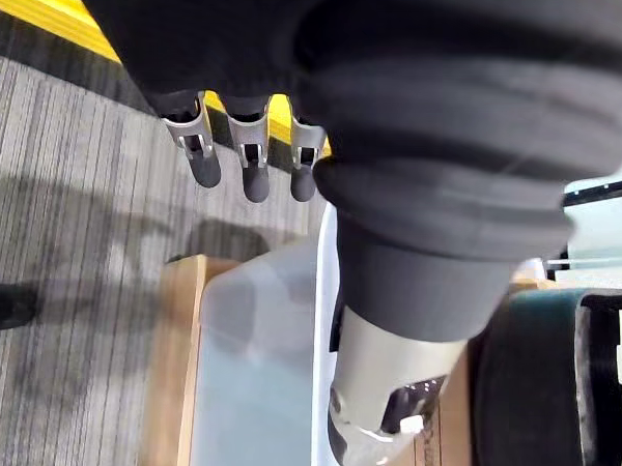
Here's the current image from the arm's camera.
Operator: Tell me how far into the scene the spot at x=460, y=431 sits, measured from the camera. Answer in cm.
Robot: 16.0 centimetres
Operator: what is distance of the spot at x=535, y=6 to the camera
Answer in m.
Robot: 0.038 metres
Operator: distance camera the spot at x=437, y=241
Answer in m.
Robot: 0.056 metres
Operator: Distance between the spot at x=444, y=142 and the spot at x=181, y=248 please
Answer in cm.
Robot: 62.7 centimetres
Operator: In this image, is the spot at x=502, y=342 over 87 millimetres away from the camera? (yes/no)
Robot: yes
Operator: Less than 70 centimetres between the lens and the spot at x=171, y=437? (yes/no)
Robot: yes
